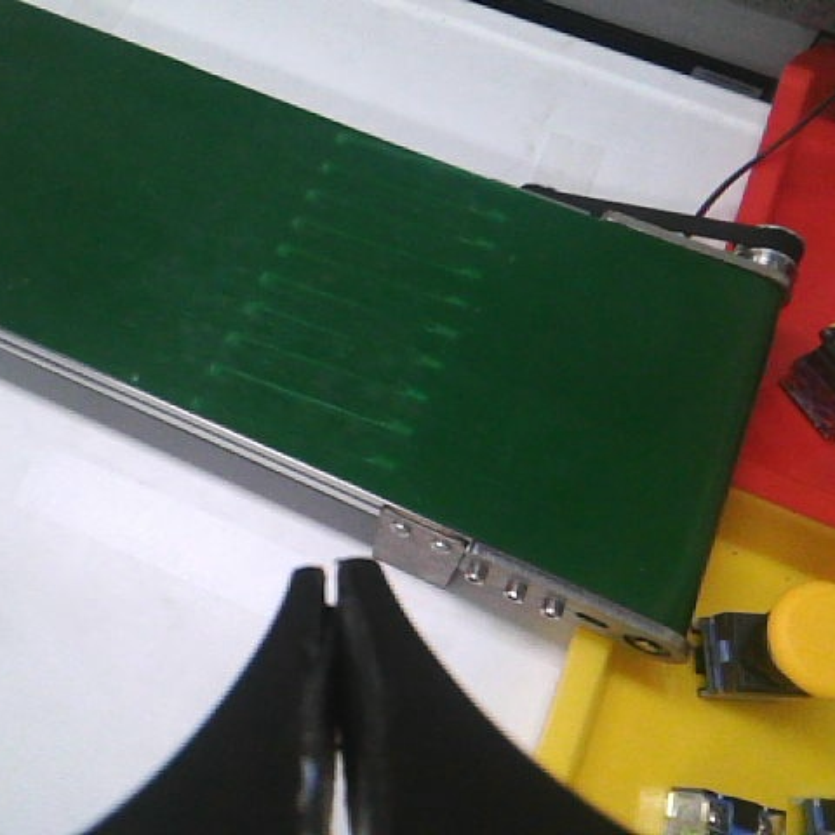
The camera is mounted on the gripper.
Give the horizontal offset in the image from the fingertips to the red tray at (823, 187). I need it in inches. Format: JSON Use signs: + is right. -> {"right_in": 10.0}
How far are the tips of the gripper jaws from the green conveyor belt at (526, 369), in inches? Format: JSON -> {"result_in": 8.8}
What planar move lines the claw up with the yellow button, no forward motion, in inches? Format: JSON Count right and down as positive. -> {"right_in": 6.2, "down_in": 3.9}
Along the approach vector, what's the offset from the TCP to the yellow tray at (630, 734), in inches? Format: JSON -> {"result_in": 6.6}
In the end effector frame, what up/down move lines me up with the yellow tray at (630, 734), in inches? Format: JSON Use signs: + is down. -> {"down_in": 6.7}
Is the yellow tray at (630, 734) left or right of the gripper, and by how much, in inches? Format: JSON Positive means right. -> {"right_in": 4.6}
